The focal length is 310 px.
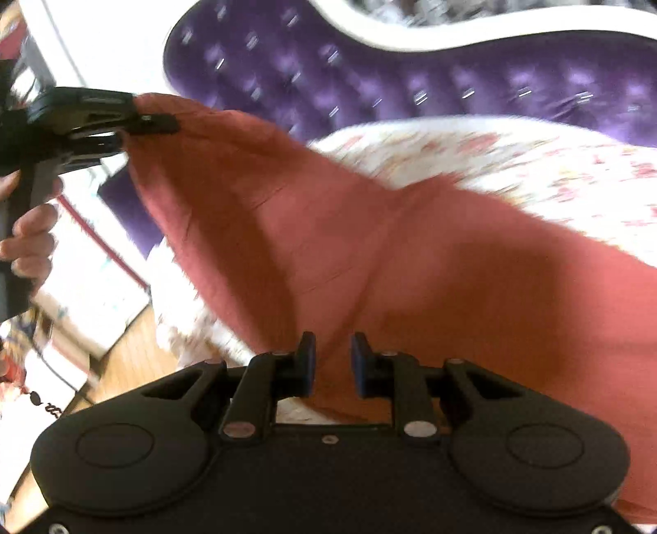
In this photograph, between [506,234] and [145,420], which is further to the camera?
[506,234]

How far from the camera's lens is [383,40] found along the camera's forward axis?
1.470ft

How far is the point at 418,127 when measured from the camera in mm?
462

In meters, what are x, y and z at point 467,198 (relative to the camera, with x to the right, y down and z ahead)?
(0.134, -0.074, 0.276)

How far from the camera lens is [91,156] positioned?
191 mm

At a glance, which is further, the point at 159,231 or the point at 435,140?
the point at 159,231

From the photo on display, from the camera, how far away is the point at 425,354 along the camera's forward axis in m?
0.199

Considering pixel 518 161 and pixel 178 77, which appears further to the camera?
pixel 178 77

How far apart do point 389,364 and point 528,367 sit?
0.425 feet

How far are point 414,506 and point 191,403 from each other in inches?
2.10

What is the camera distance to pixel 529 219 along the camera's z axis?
23.5 cm

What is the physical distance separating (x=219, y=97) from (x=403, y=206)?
570 mm

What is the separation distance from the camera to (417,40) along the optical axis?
41.1 cm

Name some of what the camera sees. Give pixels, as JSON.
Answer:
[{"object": "lifted pants", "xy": [369, 246]}]

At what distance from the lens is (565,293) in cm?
17.9

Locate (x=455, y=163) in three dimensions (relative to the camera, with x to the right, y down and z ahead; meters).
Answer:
(0.158, -0.140, 0.351)

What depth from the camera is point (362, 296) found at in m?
0.249

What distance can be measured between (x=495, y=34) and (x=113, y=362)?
166.1cm
